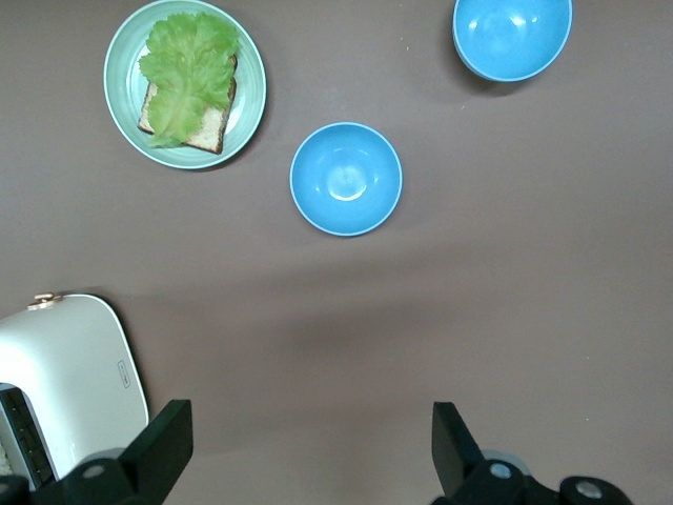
the blue bowl at <347, 168> real width (cm): 13.6
depth to the blue bowl at <347, 168> (cm): 52.4
the green plate at <124, 84> observed depth (cm): 50.9
